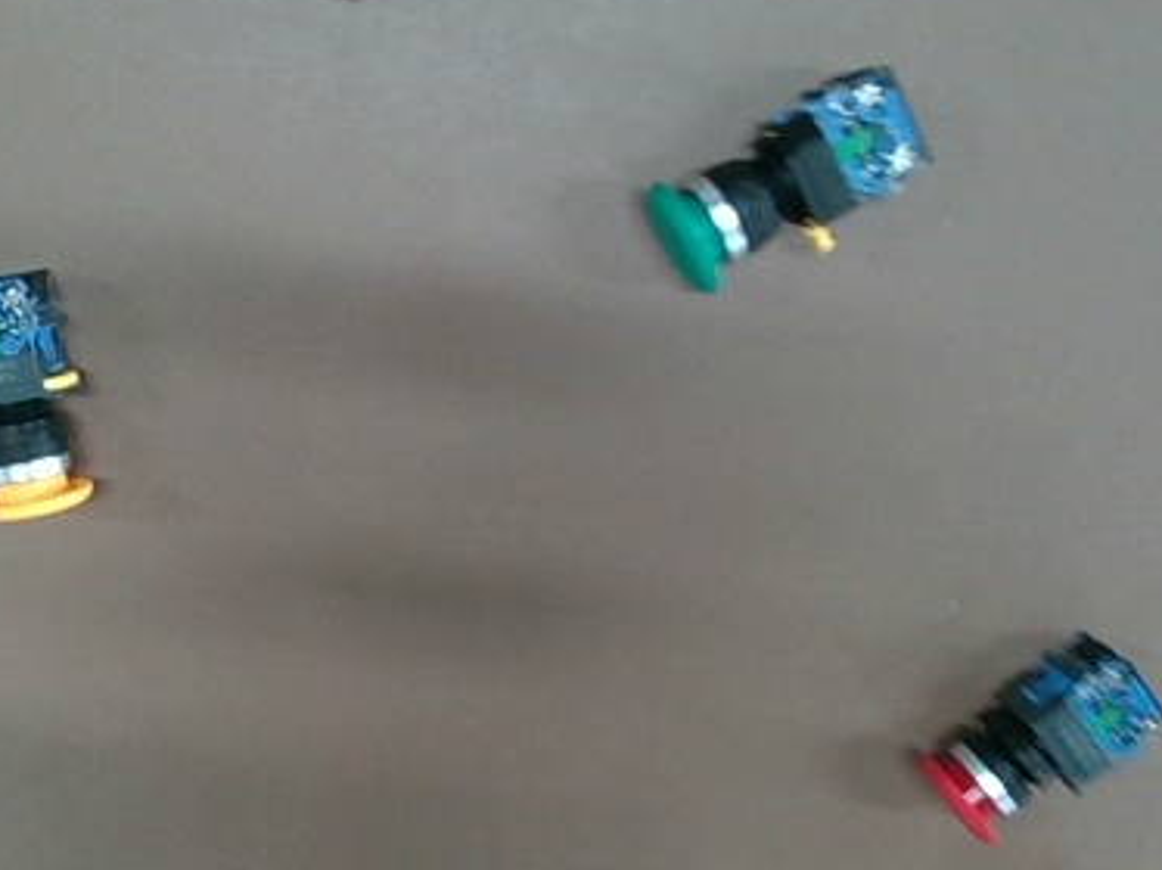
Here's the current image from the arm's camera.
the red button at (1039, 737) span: 0.079 m
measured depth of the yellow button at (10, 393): 0.382 m
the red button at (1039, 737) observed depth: 0.416 m
